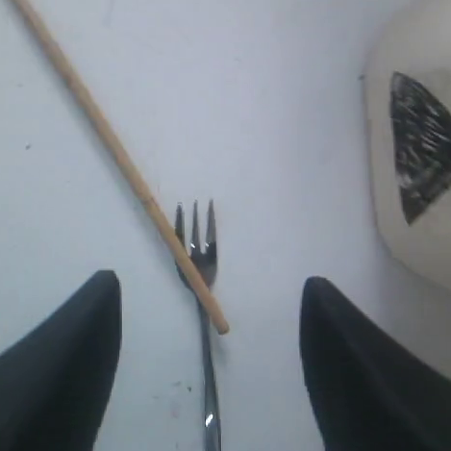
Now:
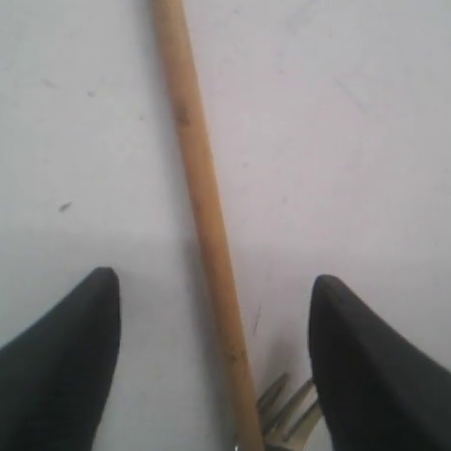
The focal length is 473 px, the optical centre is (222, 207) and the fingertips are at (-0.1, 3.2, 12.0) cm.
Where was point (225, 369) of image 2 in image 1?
[146, 213]
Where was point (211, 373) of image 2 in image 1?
[146, 232]
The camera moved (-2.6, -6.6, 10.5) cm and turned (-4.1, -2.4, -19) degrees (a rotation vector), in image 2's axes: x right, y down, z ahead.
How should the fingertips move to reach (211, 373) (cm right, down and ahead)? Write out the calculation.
Same point in image 1: (146, 232)
Lens distortion: small
With the camera's turn undone = (146, 232) rotated by (4.1, 2.4, 19) degrees = (167, 176)
Parallax in y = 176 − 373 = -197 px
Pixels from centre = 176 − 207 = -31 px
Depth = (focal length × move down − pixels from centre × move ahead) ÷ parallax = (473 × (-6.6) − (-31) × 10.5) ÷ (-197) = (-3121.8 − (-325.5)) ÷ (-197) = -2796.3 ÷ (-197) = 14.2 cm
Right of the camera = (x − centre x) × depth ÷ focal length = (211 − 222) × 14.2 ÷ 473 = -0.3 cm
Down from the camera = (y − centre y) × depth ÷ focal length = (373 − 207) × 14.2 ÷ 473 = 5.0 cm
Offset = (right, down, depth) − fingertips = (-0.3, 5.0, 14.2) − (-0.1, 3.2, 12.0) = (-0.2, 1.8, 2.2) cm
Between the fingers? no
